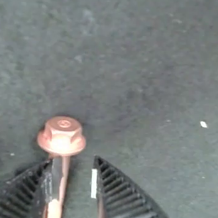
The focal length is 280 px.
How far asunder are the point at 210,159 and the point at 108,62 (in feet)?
0.305

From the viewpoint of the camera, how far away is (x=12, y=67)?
10.6 centimetres

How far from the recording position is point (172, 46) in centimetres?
12.8

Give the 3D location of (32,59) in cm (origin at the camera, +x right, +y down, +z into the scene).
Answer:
(-3.0, -2.0, 10.8)

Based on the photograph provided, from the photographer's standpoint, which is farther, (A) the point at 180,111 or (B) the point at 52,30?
(A) the point at 180,111

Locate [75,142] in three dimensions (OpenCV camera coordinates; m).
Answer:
(-0.015, 0.015, 0.120)

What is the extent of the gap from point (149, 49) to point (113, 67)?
0.057 feet

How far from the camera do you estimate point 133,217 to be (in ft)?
0.287

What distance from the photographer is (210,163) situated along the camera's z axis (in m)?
0.171

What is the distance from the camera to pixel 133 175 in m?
0.153

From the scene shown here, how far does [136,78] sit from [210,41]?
3.8cm

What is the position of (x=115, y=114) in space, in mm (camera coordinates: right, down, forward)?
(3, 2, 132)

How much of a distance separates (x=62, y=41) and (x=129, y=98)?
0.042 m

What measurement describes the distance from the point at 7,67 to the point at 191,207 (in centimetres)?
14.6

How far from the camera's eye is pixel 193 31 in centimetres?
12.9

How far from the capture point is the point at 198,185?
176mm

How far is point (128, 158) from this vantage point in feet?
0.482

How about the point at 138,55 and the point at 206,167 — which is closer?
the point at 138,55

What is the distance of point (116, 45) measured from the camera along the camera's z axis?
11.8cm
